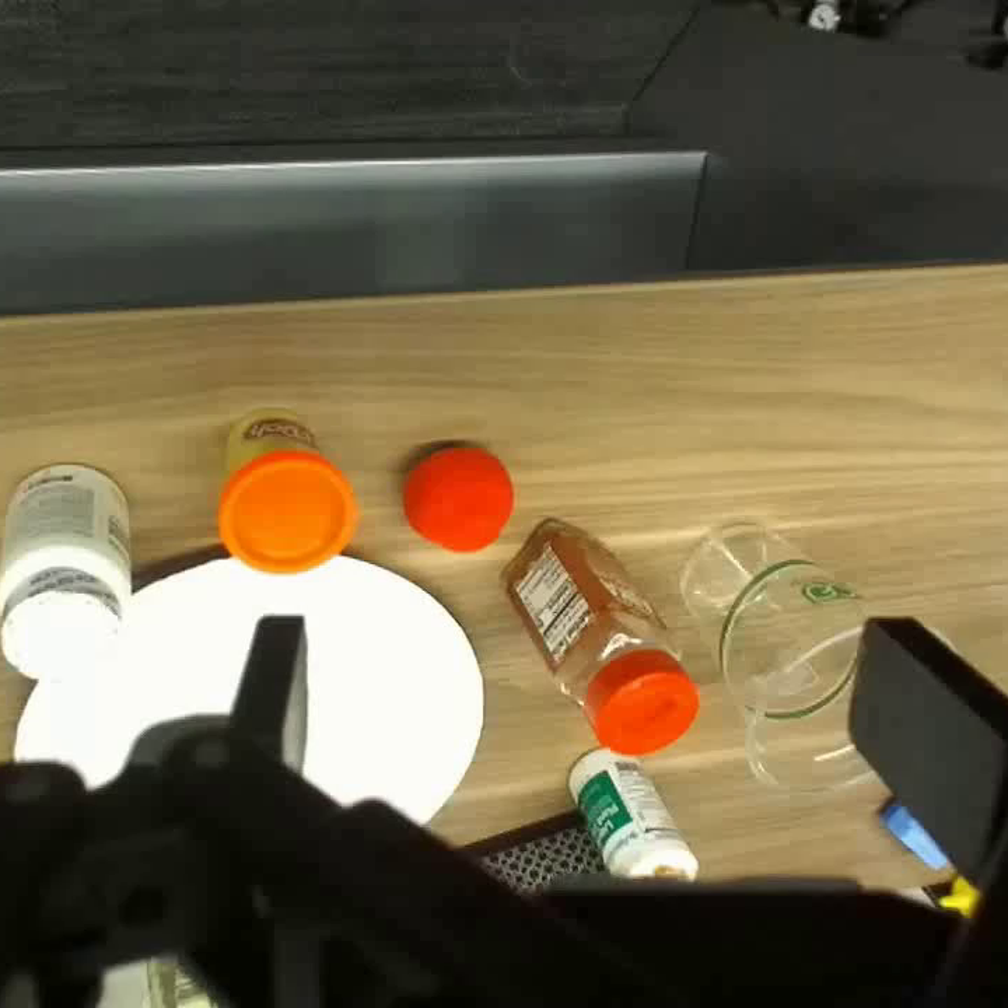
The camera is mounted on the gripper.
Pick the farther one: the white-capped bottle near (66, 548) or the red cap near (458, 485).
The red cap.
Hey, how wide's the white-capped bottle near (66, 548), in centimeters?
~4.3 cm.
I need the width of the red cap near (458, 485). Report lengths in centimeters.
~4.5 cm.
